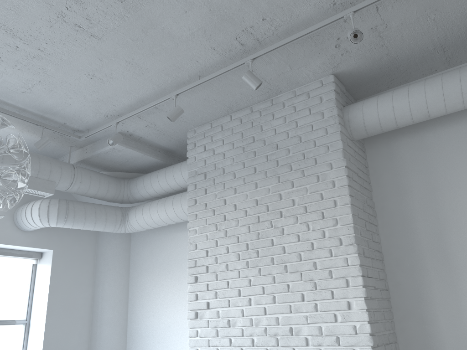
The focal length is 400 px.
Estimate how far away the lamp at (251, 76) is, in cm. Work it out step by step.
Edges: (245, 62), (257, 89)
Actual size: about 22.3 cm
Size in pixels = sqrt((257 - 245)^2 + (89 - 62)^2) = 30 px
Depth = focal length * actual size / size in pixels = 400 * 22.3 / 30 = 297.3 cm
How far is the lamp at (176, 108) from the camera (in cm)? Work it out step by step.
Edges: (178, 94), (169, 119)
Actual size: about 22.8 cm
Size in pixels = sqrt((178 - 169)^2 + (119 - 94)^2) = 27 px
Depth = focal length * actual size / size in pixels = 400 * 22.8 / 27 = 337.8 cm
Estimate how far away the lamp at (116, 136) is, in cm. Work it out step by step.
Edges: (118, 123), (108, 144)
Actual size: about 23.0 cm
Size in pixels = sqrt((118 - 108)^2 + (144 - 123)^2) = 23 px
Depth = focal length * actual size / size in pixels = 400 * 23.0 / 23 = 400.0 cm
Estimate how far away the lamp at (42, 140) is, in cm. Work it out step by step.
Edges: (44, 127), (35, 146)
Actual size: about 20.6 cm
Size in pixels = sqrt((44 - 35)^2 + (146 - 127)^2) = 21 px
Depth = focal length * actual size / size in pixels = 400 * 20.6 / 21 = 392.4 cm
